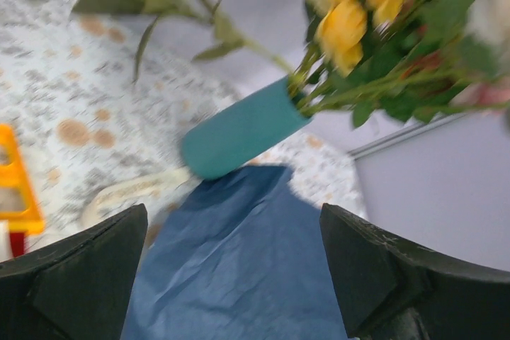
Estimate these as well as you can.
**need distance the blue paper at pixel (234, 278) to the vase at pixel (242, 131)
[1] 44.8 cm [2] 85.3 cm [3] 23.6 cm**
3

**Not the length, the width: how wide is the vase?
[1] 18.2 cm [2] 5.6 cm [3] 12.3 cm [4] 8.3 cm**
4

